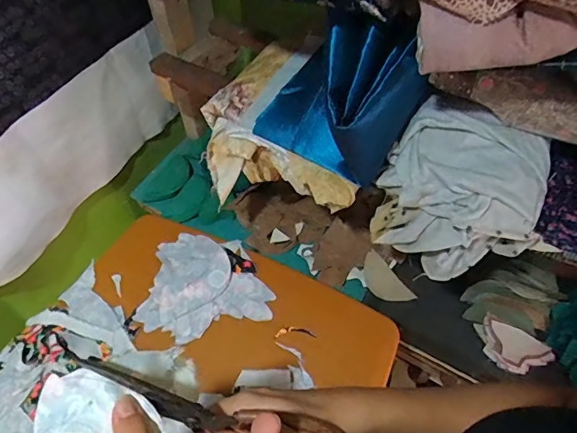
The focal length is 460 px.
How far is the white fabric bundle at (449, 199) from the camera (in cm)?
57.9
